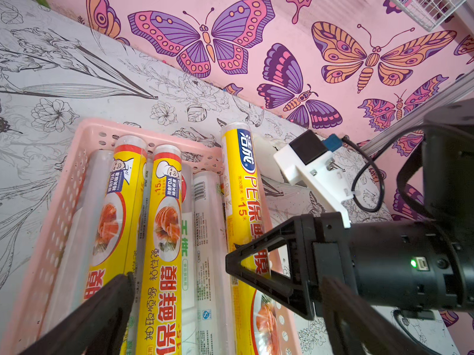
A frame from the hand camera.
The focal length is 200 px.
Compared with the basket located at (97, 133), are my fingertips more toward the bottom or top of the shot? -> Bottom.
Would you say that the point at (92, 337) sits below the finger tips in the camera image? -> Yes.
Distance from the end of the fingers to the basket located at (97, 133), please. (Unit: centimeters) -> 24.1 cm.
